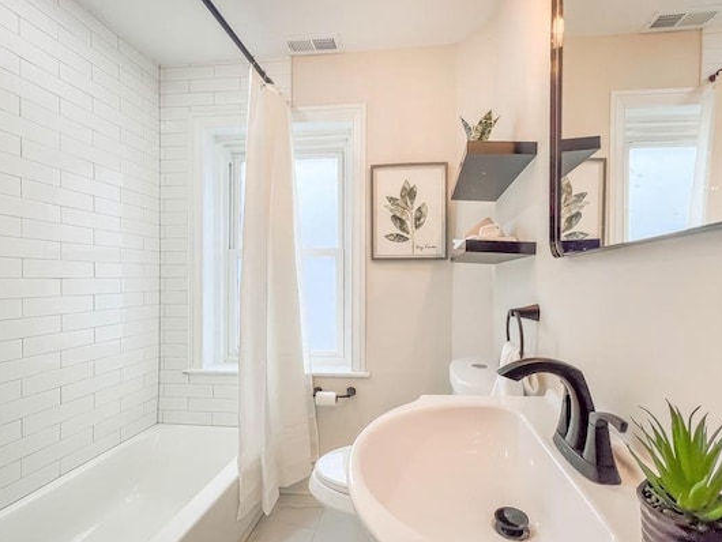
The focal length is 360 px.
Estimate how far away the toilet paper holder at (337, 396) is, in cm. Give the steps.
Endpoints: (313, 393), (355, 393)
Real size: about 22.9 cm
Size in the image = 355 - 313 = 42 px
Depth = focal length * real size / size in the image = 360 * 22.9 / 42 = 196.3 cm
